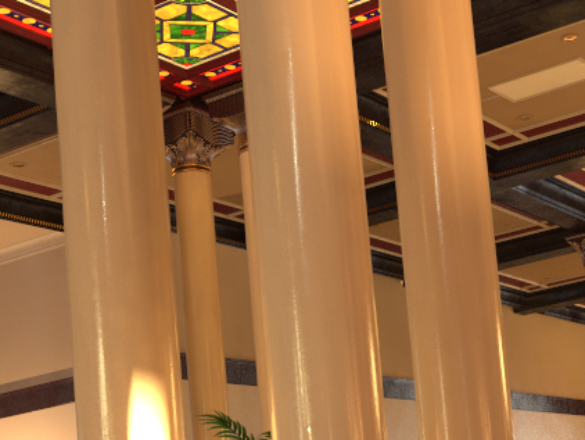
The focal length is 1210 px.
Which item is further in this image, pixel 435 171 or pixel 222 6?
pixel 222 6

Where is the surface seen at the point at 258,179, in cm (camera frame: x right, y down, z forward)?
(-10, -12, 386)

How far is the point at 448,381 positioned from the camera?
14.0 ft

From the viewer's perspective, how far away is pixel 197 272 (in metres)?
11.8

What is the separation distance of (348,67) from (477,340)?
3.49 feet

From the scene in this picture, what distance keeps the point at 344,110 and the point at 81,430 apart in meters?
1.37

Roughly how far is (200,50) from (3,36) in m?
1.63

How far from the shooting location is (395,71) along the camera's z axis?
4651 millimetres

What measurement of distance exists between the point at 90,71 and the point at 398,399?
50.3 ft

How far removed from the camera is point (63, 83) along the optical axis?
448cm

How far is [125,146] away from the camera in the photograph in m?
4.37

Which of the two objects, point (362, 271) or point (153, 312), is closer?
point (362, 271)

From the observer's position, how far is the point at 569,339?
2465cm

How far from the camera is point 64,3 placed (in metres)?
4.53

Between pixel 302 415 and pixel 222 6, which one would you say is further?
pixel 222 6

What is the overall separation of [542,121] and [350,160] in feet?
34.0

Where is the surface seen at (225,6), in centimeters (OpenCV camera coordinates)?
(-53, -172, 1069)

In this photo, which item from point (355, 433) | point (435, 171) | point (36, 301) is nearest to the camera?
point (355, 433)

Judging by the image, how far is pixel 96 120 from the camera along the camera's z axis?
438 centimetres

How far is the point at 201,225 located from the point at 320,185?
27.0 feet

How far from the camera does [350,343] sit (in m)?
3.65

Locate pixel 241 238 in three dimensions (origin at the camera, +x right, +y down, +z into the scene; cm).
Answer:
(-66, 27, 1709)

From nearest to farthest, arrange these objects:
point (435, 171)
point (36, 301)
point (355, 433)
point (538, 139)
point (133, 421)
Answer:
1. point (355, 433)
2. point (133, 421)
3. point (435, 171)
4. point (538, 139)
5. point (36, 301)
